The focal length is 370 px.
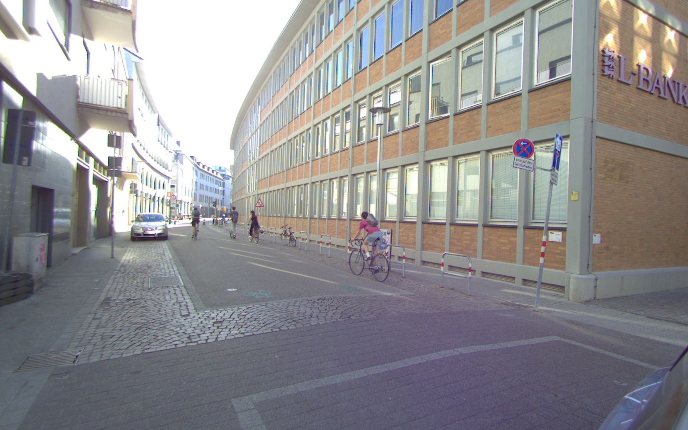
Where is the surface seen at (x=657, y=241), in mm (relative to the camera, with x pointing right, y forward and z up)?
(7907, 9433, -652)

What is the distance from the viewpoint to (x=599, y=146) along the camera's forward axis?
26.8 feet

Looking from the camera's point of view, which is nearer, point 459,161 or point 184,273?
point 184,273

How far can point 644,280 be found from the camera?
28.3 feet

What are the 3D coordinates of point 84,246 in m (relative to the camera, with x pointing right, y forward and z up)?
(-9.82, 13.88, -1.14)

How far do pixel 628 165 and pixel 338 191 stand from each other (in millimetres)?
11635

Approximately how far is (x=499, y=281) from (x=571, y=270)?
1813mm

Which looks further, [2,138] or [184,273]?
[184,273]

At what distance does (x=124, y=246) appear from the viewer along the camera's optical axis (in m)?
15.3

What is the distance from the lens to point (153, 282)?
26.0ft

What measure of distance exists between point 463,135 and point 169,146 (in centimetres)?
6929

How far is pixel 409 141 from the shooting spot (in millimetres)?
13233

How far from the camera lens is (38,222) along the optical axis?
916 cm

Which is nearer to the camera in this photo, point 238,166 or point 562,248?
point 562,248

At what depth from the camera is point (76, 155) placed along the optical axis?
1168 cm

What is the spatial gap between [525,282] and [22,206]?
35.9 ft

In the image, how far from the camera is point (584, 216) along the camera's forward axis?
7838 mm

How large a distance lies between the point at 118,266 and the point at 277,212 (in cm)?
1834

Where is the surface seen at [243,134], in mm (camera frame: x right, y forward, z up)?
(-12838, 47134, 9929)

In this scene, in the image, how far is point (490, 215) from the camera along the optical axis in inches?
400

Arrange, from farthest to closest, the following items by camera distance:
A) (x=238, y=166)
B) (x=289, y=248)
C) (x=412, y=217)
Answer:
(x=238, y=166) > (x=289, y=248) > (x=412, y=217)

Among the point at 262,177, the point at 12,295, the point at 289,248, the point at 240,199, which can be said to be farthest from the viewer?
the point at 240,199

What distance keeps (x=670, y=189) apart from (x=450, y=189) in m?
5.49
